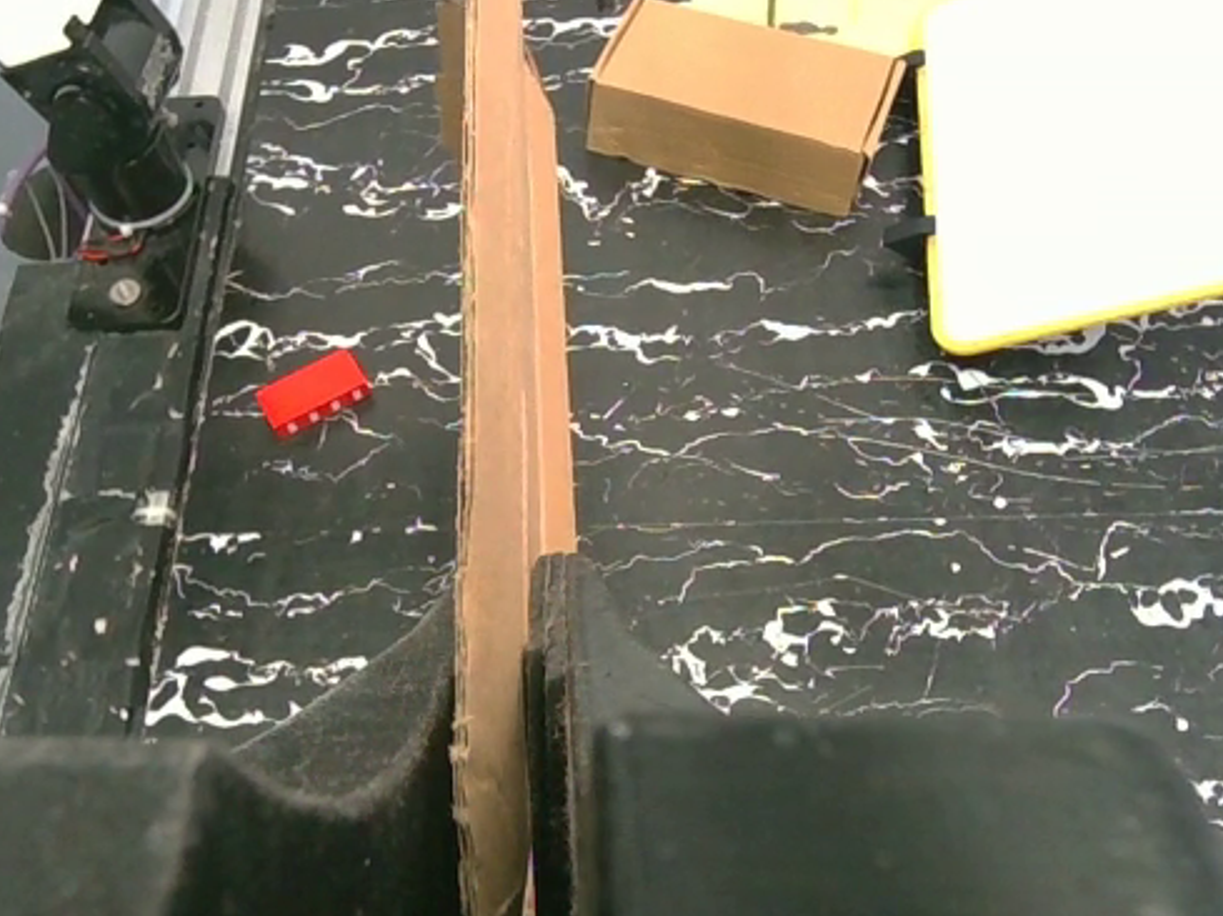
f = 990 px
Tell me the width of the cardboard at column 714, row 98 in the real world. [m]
0.106m
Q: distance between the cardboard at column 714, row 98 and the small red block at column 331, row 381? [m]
0.293m
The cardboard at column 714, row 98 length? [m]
0.180m
